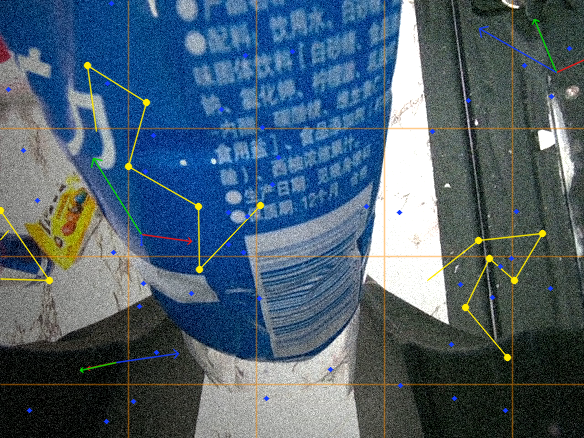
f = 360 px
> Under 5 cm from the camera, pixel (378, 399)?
no
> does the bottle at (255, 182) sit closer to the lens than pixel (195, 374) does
yes
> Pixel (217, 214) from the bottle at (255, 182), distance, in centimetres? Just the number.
0.8
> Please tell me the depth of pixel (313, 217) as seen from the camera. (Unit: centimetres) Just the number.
6.3
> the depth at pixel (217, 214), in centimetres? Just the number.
5.8
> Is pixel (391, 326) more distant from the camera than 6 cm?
yes
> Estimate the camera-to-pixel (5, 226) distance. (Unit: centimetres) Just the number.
37.7
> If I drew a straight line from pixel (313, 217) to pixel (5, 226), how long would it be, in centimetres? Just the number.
44.3
